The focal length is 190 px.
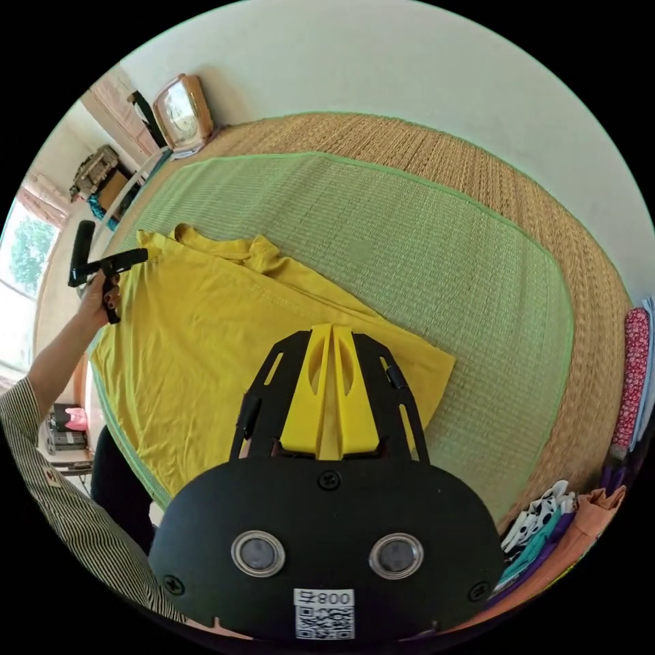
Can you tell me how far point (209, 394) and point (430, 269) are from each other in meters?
0.320

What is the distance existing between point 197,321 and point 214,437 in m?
0.164

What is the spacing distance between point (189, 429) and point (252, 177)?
460 mm

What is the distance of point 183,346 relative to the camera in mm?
238

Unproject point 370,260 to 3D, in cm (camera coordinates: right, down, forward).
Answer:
(4.9, -8.4, 21.6)

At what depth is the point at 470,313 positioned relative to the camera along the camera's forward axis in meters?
0.184

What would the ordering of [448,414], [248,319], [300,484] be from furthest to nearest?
[248,319]
[448,414]
[300,484]

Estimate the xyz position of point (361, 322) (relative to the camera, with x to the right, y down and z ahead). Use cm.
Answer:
(3.3, -0.9, 19.3)

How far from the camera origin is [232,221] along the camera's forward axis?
0.272m

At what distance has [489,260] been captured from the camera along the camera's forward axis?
7.48 inches

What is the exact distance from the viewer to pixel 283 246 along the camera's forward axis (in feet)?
0.794

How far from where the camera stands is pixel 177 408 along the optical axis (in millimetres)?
221

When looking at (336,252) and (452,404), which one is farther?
(336,252)

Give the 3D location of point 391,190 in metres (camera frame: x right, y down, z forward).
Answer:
(0.093, -0.209, 0.230)

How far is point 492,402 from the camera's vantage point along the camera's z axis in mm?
160

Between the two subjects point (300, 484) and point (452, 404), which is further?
point (452, 404)

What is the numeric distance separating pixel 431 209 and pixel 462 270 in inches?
4.02

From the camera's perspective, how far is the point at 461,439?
15.9 cm

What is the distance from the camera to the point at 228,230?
26.9cm

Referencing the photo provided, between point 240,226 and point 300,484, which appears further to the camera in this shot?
point 240,226

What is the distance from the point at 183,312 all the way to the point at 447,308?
1.204ft

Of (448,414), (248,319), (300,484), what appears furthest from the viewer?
(248,319)
